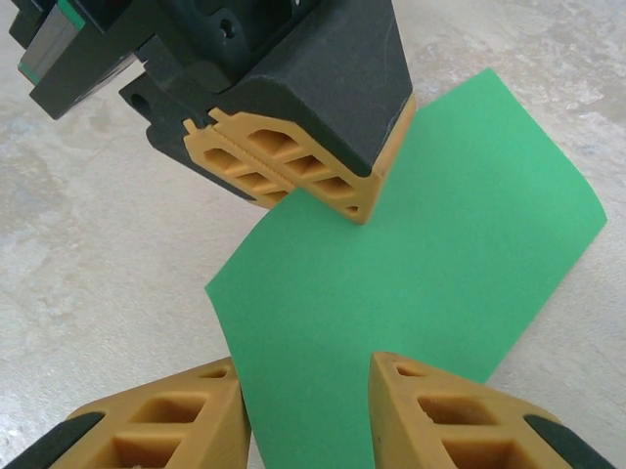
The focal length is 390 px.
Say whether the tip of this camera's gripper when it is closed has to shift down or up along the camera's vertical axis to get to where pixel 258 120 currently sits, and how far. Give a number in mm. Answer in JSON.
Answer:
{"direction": "up", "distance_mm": 57}

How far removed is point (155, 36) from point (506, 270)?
0.165 metres

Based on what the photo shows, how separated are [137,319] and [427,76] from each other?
20.1 centimetres

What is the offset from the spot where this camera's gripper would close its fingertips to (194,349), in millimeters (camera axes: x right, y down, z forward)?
(-47, 13, 60)

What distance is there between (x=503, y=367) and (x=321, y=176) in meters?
0.122

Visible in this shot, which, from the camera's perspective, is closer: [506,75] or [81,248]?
[81,248]

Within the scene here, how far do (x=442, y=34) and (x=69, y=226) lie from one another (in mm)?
238

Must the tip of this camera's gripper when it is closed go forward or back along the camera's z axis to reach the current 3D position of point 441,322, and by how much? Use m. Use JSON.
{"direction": "forward", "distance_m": 0.062}

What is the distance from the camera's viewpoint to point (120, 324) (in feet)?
0.511

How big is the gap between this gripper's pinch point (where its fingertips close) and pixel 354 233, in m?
0.056

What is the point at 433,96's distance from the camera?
219 mm

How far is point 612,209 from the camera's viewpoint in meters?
0.197

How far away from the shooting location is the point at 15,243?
166mm

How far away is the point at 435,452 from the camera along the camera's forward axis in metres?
0.054

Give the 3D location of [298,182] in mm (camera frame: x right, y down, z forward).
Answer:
(-3, -14, 104)

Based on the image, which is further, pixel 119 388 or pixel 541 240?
pixel 541 240

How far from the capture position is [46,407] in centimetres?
14.2

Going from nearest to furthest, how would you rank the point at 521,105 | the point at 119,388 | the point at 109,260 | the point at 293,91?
the point at 293,91
the point at 119,388
the point at 109,260
the point at 521,105

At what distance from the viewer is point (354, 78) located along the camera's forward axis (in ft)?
0.285

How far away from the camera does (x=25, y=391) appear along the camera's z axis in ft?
0.470

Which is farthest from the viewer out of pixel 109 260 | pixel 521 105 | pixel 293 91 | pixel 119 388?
pixel 521 105

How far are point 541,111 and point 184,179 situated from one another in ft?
0.665

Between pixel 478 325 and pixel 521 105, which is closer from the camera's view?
pixel 478 325

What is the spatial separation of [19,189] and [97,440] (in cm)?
16.7

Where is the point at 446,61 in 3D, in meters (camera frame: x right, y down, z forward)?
(0.083, -0.104, 0.233)

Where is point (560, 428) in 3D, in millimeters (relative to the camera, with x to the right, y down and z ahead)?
(40, 31, 60)

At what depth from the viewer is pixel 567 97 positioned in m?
0.228
